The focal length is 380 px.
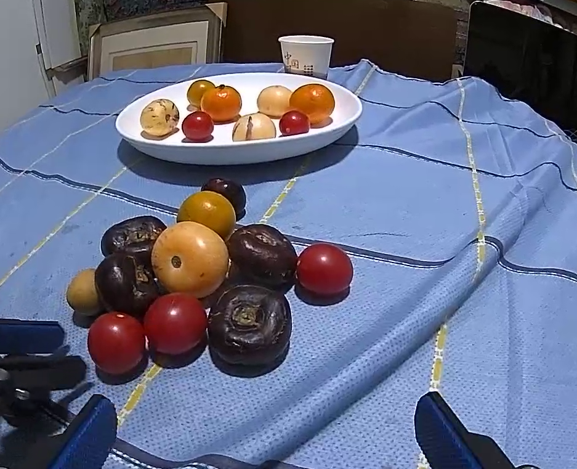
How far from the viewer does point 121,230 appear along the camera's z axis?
22.8 centimetres

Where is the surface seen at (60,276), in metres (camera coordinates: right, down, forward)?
(-0.156, 0.024, 0.226)

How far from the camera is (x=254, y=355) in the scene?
0.543 ft

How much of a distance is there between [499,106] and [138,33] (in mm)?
1393

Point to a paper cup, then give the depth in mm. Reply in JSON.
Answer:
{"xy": [306, 55], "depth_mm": 462}

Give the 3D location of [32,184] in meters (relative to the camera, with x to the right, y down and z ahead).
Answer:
(-0.268, -0.063, 0.335)

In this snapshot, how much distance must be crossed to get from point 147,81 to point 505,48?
3.531ft

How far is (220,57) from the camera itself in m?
1.321

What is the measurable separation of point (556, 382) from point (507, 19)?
123.6cm

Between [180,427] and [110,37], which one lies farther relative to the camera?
[110,37]

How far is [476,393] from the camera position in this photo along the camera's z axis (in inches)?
6.30

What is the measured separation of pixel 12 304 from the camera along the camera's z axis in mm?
204

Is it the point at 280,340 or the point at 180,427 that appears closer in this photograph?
the point at 180,427

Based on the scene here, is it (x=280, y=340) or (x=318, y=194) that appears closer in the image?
(x=280, y=340)

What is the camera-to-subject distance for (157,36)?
1321mm

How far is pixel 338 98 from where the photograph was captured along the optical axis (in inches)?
16.51

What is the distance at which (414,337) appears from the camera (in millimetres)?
174

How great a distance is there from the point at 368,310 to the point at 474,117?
0.414 m

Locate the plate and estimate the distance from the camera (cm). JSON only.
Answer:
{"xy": [234, 149], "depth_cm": 29.2}
